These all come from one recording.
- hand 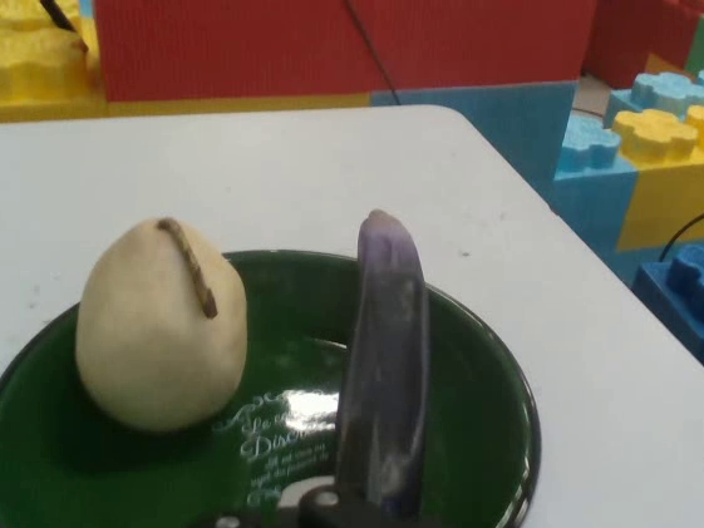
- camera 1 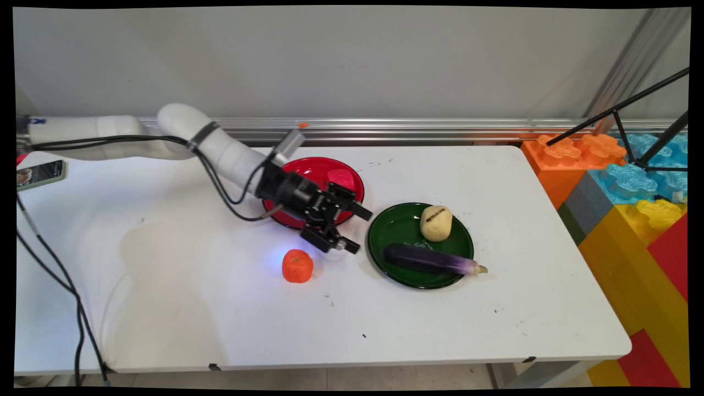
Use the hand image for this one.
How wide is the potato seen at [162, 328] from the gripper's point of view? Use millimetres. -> 67 mm
